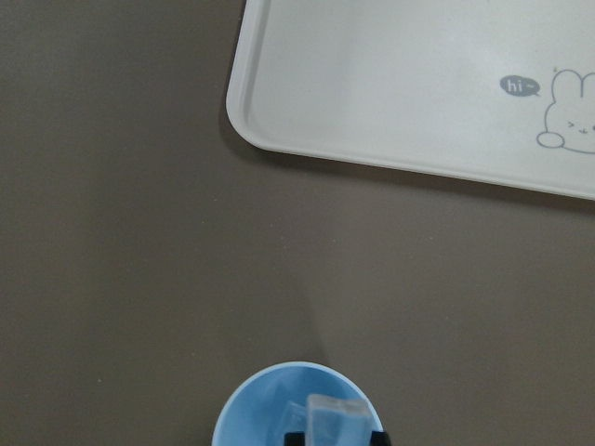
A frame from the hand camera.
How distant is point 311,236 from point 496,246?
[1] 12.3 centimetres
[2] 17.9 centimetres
1
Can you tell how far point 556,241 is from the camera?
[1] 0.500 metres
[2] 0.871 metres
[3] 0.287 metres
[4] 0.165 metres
3
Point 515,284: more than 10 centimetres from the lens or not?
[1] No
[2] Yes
2
